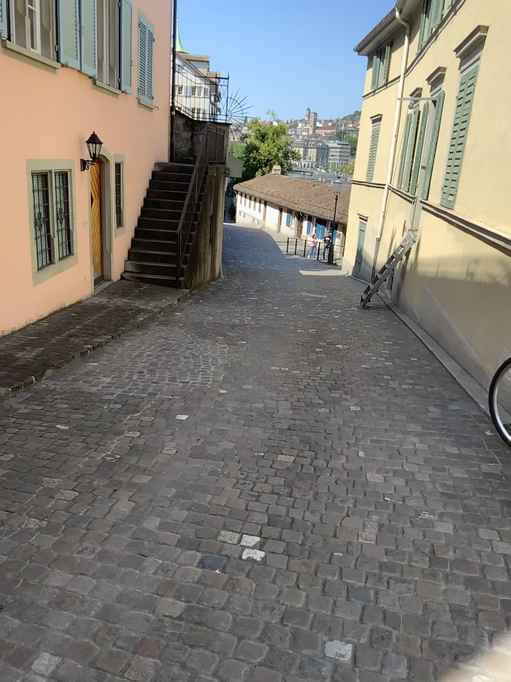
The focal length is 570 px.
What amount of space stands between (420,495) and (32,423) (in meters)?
2.51

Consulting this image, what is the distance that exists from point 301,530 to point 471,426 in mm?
1896

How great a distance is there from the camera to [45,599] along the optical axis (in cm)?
213

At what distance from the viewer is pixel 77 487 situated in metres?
2.97

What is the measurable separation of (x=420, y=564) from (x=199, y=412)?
2.05 meters

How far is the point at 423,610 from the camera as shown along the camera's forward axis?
85.9 inches

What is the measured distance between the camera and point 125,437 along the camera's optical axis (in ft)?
12.0

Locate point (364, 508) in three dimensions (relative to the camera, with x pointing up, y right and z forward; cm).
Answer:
(-86, 55, 289)

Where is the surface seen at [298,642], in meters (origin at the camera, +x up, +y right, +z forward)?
(-1.05, 0.14, 1.98)

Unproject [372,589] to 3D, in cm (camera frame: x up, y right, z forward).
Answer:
(-100, 47, 229)

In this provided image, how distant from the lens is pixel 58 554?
240 centimetres

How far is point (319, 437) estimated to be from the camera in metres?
3.78

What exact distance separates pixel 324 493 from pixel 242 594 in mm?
940

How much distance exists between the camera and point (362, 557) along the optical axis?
2.49 m

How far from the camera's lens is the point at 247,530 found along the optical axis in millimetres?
2654

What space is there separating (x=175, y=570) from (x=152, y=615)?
0.28 metres

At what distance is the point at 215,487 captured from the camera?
305cm
